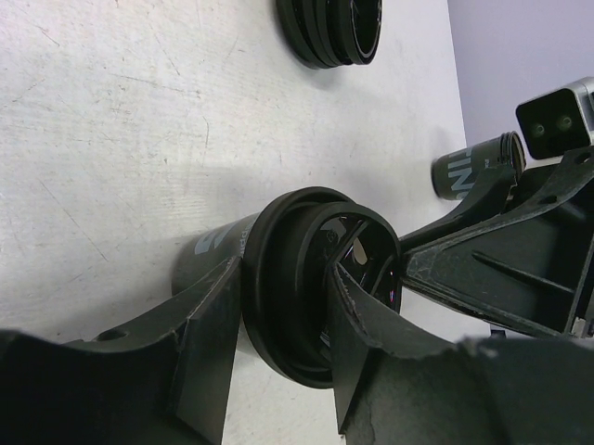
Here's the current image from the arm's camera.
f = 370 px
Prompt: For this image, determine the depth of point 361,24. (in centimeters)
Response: about 31.8 cm

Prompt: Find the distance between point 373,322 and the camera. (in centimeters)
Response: about 8.5 cm

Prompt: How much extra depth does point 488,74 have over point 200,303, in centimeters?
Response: about 58.3 cm

